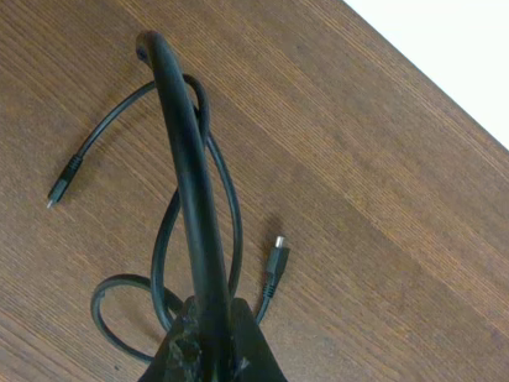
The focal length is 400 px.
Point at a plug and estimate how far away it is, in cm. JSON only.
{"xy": [68, 174], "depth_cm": 32.0}
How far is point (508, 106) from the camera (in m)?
0.350
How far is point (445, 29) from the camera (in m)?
0.329
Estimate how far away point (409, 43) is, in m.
0.369
